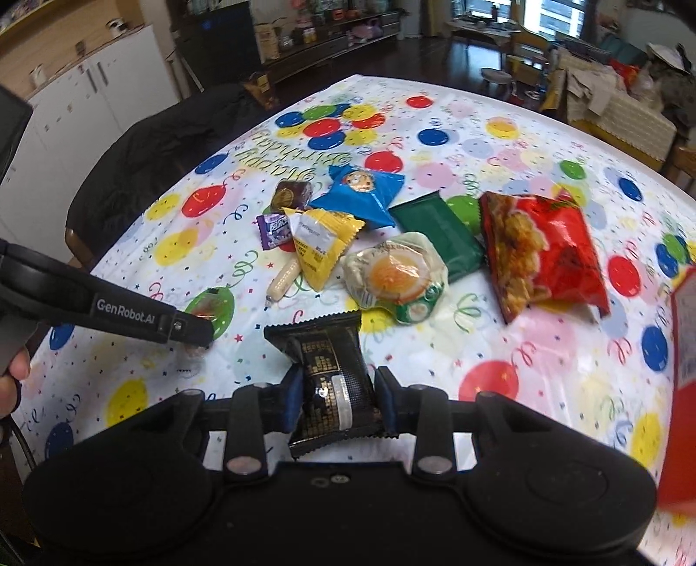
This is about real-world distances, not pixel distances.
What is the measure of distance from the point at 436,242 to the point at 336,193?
84mm

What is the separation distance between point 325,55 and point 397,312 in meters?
3.05

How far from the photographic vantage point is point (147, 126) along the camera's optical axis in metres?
0.41

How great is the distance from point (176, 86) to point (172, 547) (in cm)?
225.9

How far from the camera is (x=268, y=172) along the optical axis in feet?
1.06

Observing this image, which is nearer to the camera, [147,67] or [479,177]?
[479,177]

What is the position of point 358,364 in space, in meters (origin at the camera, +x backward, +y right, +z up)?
(-0.141, 0.007, -0.030)

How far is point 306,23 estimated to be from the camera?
2.16 meters

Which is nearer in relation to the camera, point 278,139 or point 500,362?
point 500,362

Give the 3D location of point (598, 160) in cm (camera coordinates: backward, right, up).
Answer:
(-31.0, 35.2, 18.7)

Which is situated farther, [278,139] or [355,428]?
[278,139]

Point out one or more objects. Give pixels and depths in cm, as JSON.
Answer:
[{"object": "black snack packet", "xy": [328, 369], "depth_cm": 13.8}]

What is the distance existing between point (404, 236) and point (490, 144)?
0.763ft

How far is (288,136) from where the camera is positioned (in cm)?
36.7

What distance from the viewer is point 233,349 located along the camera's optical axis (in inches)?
8.37

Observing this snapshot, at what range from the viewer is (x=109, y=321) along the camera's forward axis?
95 mm

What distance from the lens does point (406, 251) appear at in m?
0.20

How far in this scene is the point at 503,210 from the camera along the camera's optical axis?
0.653 feet
